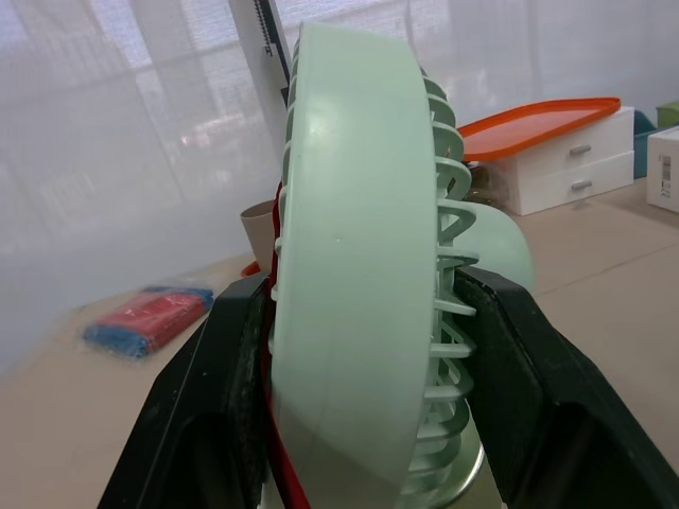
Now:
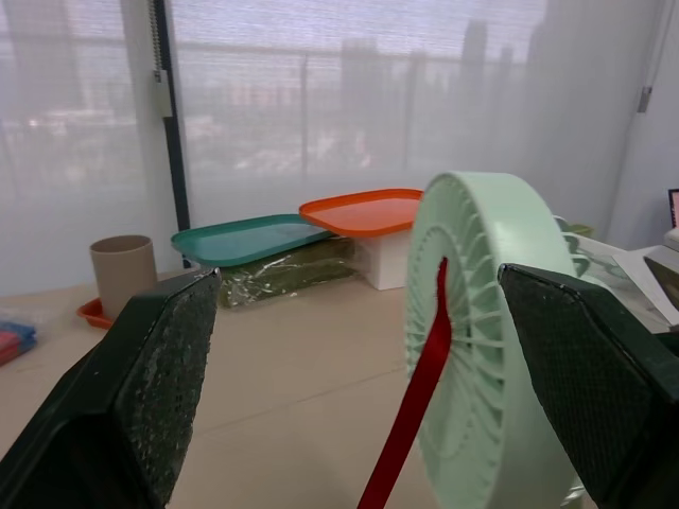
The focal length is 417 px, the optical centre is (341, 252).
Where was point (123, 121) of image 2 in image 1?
[252, 119]
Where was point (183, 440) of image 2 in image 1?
on the gripper
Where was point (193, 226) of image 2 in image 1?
hidden
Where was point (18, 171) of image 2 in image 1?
[183, 182]
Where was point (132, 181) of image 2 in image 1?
[269, 170]
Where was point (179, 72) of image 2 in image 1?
[289, 58]
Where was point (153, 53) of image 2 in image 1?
[263, 47]
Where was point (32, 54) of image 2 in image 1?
[173, 81]
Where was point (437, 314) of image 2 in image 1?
moved
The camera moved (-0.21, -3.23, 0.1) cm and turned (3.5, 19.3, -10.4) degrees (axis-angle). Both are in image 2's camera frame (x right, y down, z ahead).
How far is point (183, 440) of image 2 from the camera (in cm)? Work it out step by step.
In image 1: it moves with the camera, so can't triangulate
Estimated depth ≈ 7.6 cm
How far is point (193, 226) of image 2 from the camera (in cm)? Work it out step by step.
In image 1: hidden, so can't triangulate
Estimated depth ≈ 78.3 cm
